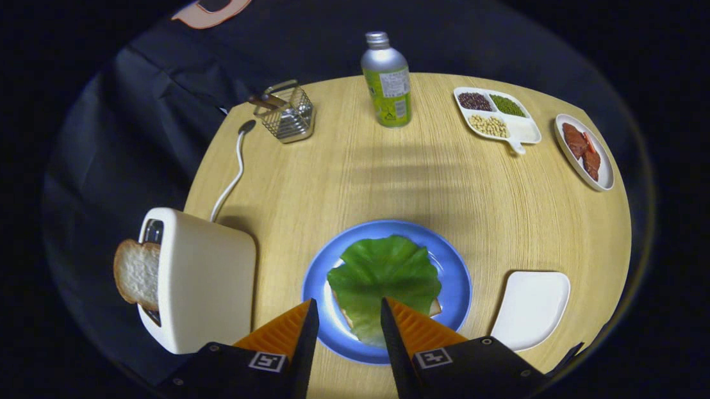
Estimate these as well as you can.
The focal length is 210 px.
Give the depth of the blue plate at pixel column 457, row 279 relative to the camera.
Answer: approximately 212 millimetres
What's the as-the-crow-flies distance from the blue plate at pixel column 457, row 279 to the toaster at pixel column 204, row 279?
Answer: approximately 307 millimetres
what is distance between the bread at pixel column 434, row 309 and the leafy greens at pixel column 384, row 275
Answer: approximately 80 millimetres
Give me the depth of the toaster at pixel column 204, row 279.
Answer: approximately 188 millimetres
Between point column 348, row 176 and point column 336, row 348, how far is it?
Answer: approximately 290 millimetres
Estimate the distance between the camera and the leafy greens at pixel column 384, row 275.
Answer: approximately 229 millimetres
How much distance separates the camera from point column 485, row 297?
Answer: approximately 207 millimetres
